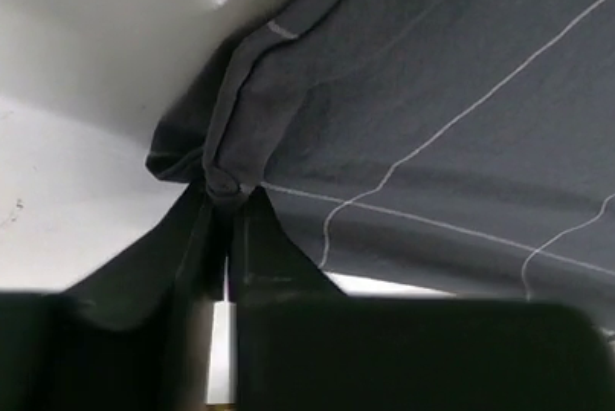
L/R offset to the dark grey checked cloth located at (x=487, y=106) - 0.067 metres right
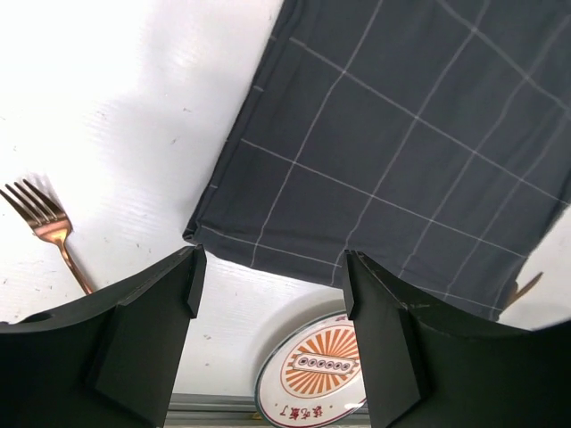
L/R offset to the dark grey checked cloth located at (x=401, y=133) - 0.119 metres right
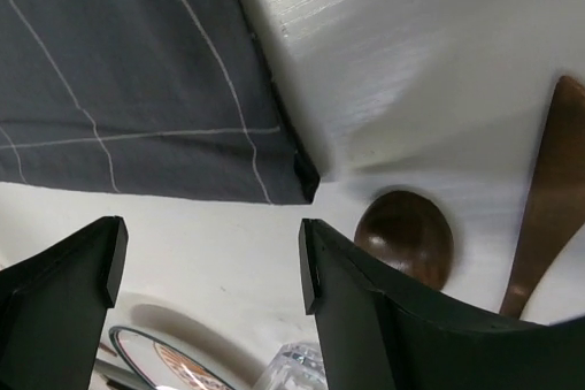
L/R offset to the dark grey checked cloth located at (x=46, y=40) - 0.072 metres left
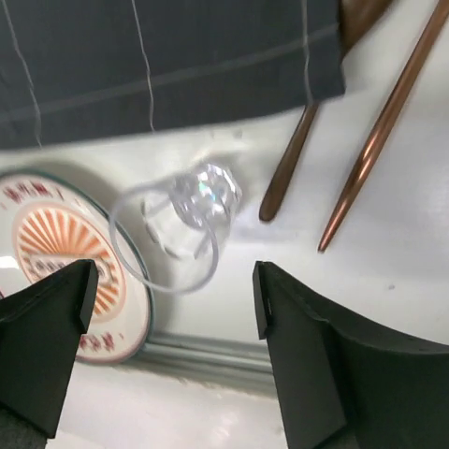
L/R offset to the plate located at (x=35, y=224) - 0.132 metres left
